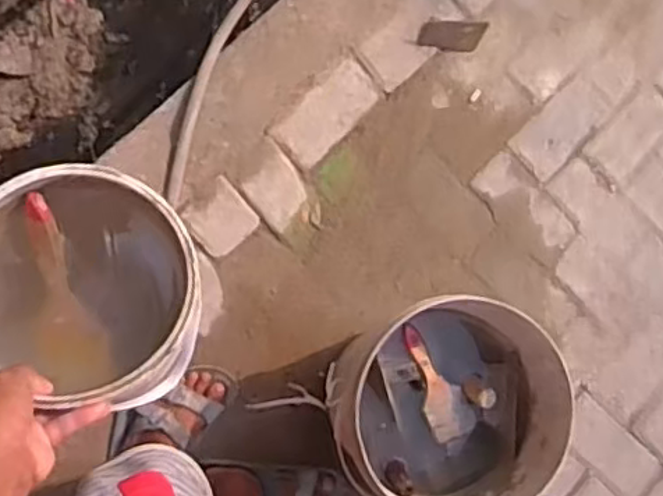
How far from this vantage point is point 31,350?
0.66m

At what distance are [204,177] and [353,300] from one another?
320 mm

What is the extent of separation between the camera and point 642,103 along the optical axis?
1.48 metres

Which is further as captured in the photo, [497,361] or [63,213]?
[497,361]

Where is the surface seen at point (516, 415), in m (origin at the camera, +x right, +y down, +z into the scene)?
(0.268, 0.244, 1.145)

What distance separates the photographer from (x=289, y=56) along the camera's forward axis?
52.81 inches

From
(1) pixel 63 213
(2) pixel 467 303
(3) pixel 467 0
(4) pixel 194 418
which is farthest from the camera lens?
(3) pixel 467 0

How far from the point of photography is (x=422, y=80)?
4.621 feet

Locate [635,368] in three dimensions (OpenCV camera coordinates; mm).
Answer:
(546, 216, 1407)

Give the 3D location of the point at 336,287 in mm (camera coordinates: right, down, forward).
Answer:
(9, 68, 1361)

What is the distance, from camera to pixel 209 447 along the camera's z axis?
126.9 centimetres

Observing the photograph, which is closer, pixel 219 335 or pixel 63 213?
pixel 63 213

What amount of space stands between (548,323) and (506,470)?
1.157 ft

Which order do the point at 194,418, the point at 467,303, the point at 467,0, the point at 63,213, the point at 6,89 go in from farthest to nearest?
1. the point at 6,89
2. the point at 467,0
3. the point at 194,418
4. the point at 467,303
5. the point at 63,213

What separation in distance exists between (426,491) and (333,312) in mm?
342

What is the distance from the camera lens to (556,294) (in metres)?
1.41

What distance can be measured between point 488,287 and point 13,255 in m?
0.91

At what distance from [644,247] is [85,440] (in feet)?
3.31

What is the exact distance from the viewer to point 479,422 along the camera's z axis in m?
1.17

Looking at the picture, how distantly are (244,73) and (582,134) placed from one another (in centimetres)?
61.2

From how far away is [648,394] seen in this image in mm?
1404

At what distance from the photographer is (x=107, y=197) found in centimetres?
66.3

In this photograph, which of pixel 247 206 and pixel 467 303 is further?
pixel 247 206
